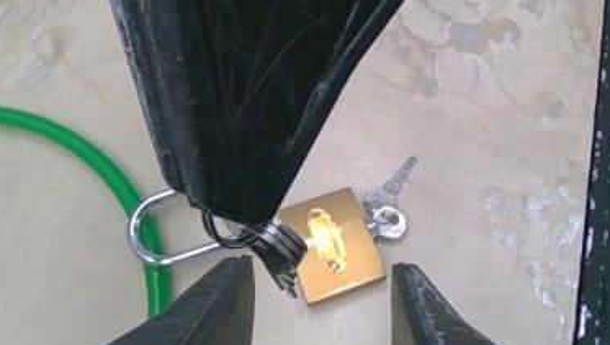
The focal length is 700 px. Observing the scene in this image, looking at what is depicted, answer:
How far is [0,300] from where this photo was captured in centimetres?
40.5

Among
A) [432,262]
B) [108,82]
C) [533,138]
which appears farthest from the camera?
[108,82]

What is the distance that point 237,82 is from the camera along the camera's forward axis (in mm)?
94

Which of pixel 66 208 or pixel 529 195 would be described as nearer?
pixel 529 195

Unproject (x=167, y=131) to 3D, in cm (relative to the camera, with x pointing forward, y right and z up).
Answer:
(9.9, -1.9, 0.6)

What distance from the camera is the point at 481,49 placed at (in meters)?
0.447

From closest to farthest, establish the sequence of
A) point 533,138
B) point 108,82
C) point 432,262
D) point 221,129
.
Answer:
1. point 221,129
2. point 432,262
3. point 533,138
4. point 108,82

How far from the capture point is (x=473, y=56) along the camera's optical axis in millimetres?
445

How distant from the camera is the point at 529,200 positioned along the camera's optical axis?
15.72 inches

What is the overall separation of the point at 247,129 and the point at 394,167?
1.071 feet

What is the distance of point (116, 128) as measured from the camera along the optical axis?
44.8cm

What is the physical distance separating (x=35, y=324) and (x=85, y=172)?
3.67 inches

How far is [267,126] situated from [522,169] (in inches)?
13.29

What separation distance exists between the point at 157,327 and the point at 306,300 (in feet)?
0.905

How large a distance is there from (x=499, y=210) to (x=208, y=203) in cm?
32.5

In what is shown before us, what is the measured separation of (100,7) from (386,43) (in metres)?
0.199

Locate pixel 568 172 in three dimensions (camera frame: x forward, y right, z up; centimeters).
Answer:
(40.4, 15.6, 0.0)

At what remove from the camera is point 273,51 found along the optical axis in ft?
0.314

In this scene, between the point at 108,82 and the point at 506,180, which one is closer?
the point at 506,180

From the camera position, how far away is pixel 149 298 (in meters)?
0.389

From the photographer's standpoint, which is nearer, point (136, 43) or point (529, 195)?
point (136, 43)

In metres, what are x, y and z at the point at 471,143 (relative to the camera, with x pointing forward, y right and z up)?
(0.419, 0.101, 0.018)

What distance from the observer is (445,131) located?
0.424 meters
